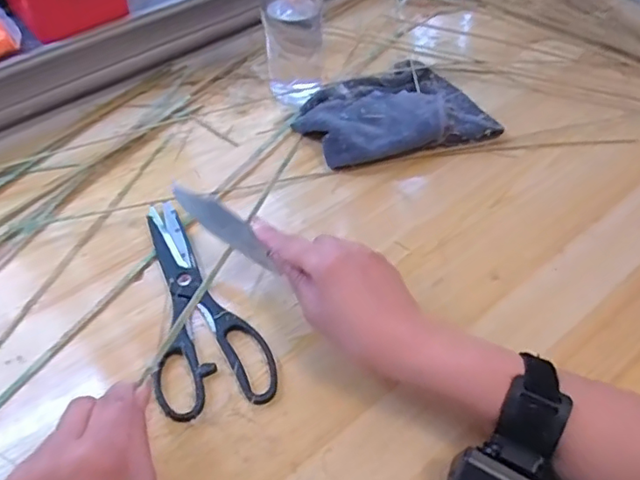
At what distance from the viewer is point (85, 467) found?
11.92 inches

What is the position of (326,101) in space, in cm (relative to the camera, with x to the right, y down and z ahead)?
(0.7, -14.3, 59.1)

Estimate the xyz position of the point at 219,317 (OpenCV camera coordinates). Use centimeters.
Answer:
(-7.7, 6.0, 44.7)

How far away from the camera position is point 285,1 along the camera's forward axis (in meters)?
0.562

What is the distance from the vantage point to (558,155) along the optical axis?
0.566 m

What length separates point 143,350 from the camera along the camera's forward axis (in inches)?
17.55

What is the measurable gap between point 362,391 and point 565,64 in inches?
17.99

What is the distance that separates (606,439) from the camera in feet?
1.086

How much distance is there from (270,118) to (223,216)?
193mm

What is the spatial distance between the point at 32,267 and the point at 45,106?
0.662ft

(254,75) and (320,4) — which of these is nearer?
(320,4)

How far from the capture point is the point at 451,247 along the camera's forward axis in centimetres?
49.7

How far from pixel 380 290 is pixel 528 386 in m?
0.108

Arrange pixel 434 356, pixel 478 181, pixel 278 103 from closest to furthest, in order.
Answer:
pixel 434 356 < pixel 478 181 < pixel 278 103

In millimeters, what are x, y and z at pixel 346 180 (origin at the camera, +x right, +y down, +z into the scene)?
(26, -58, 555)

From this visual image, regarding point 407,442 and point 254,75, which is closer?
point 407,442

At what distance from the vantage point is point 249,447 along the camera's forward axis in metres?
0.392

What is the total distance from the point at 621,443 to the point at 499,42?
19.30 inches

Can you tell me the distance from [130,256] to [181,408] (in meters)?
0.149

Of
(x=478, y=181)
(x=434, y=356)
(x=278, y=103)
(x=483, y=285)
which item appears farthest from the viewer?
(x=278, y=103)

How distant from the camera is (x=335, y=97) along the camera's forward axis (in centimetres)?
59.0

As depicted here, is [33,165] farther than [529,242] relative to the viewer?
Yes

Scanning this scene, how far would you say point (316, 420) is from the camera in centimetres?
40.3
